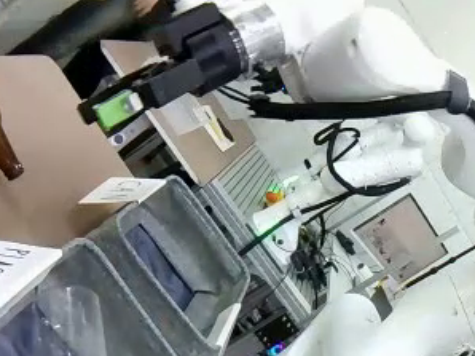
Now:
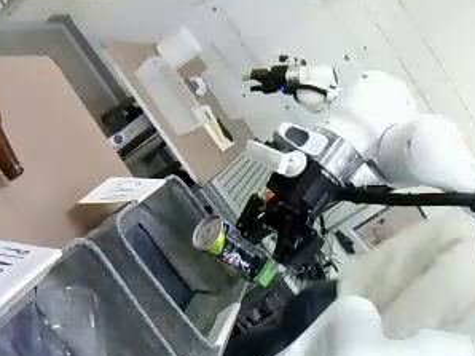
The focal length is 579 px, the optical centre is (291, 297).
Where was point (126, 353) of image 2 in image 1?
[127, 354]
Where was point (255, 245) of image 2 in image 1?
moved
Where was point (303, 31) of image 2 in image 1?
hidden
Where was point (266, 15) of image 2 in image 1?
hidden
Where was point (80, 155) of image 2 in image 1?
[80, 156]
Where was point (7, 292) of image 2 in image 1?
[7, 293]
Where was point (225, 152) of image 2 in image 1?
[225, 152]
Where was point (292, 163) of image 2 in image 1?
moved
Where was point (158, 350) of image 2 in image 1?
[159, 350]
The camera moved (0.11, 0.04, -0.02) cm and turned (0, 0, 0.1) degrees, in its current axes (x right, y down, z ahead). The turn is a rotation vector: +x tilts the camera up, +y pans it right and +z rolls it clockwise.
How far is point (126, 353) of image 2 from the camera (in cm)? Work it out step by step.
Match in image 1: (127, 354)
Lens distortion: too large to triangulate
Estimated depth ≈ 67.2 cm
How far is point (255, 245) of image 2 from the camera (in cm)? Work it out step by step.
Match in image 1: it moved, so can't triangulate
Estimated depth ≈ 82.6 cm
